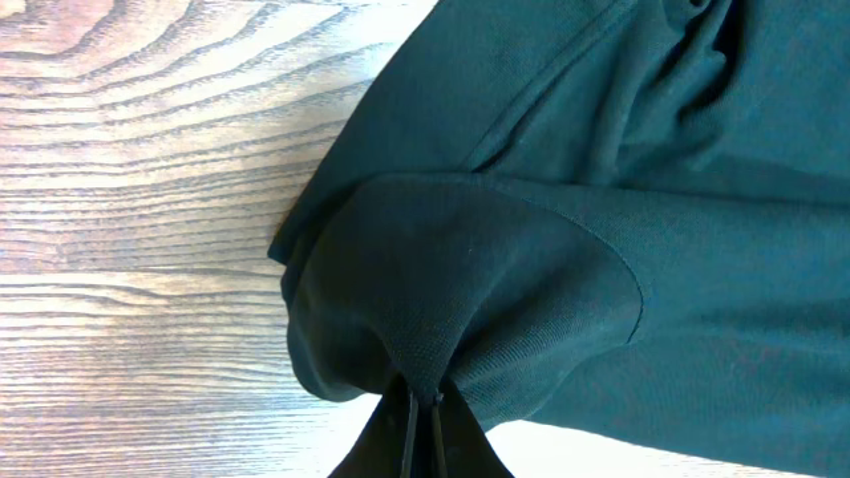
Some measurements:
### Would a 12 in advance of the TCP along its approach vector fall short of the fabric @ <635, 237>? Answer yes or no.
no

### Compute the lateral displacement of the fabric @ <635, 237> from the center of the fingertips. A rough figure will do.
4 in to the right

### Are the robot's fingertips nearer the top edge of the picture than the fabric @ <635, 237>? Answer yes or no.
no

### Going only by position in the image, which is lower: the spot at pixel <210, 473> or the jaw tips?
the spot at pixel <210, 473>

